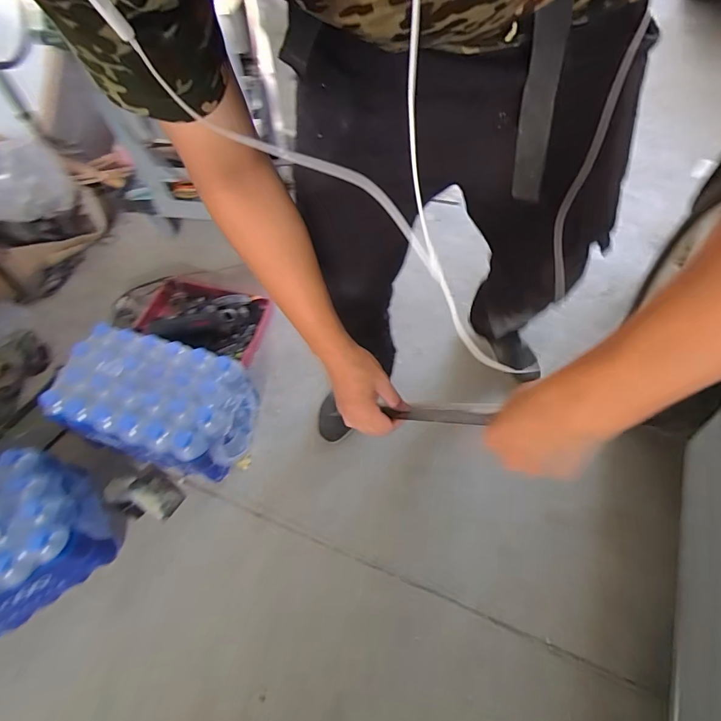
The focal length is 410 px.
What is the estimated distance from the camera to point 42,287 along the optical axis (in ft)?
4.169

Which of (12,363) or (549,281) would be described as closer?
(549,281)

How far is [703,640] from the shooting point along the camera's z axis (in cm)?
50.1

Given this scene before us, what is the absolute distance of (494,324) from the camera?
2.851 feet

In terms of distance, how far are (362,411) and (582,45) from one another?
1.455 ft

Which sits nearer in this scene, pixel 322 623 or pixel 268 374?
pixel 322 623

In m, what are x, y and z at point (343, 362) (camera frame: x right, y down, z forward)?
(-0.021, 0.003, 0.515)

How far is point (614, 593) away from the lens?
0.872m

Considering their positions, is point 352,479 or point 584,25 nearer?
point 584,25

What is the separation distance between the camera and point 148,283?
1287mm

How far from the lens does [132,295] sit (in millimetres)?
1223

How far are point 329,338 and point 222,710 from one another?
2.655 feet

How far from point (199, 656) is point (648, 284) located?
1.358 metres

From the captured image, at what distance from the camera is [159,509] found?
0.935 m

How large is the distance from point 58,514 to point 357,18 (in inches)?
36.32

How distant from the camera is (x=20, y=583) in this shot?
0.739 metres

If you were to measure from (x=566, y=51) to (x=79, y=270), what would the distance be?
1.430 meters

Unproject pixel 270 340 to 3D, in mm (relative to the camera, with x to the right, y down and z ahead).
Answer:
(-245, -55, 1124)

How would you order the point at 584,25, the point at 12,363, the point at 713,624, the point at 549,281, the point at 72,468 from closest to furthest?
1. the point at 584,25
2. the point at 713,624
3. the point at 549,281
4. the point at 72,468
5. the point at 12,363

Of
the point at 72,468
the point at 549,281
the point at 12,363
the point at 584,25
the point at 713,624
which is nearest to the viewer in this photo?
the point at 584,25

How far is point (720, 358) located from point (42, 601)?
3.705ft

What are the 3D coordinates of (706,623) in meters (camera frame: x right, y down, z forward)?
(0.420, 0.319, 0.503)

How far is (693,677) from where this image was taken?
0.499 m
